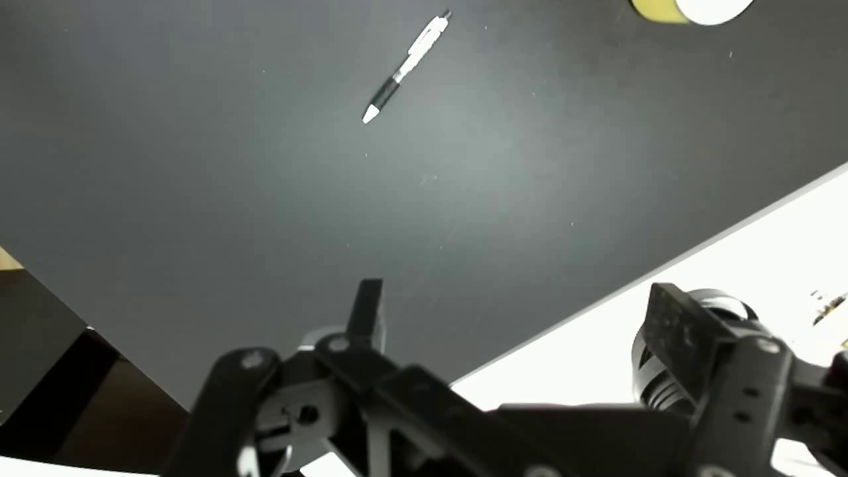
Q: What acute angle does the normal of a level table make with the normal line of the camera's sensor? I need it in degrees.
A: 26
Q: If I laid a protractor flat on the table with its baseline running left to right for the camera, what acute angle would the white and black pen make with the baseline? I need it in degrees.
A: 49
